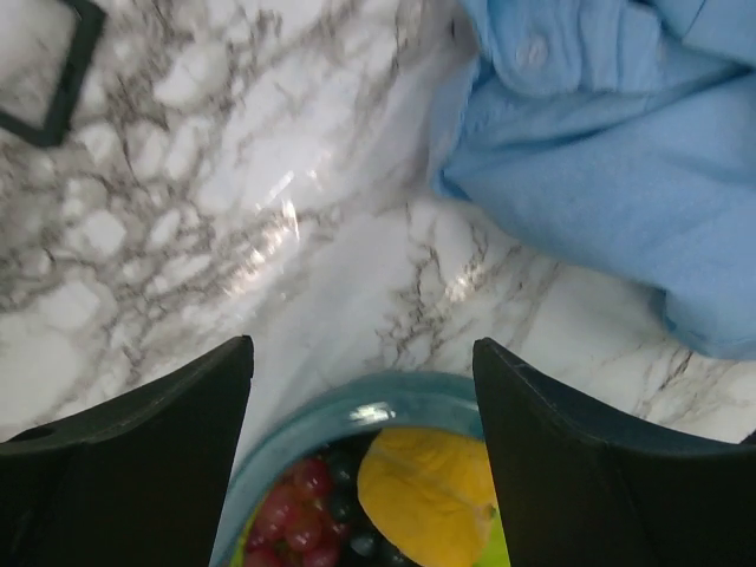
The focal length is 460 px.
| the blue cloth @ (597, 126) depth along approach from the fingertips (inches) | 3.6 |
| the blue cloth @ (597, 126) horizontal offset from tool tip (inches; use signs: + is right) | 3.8 |
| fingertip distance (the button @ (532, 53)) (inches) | 5.0 |
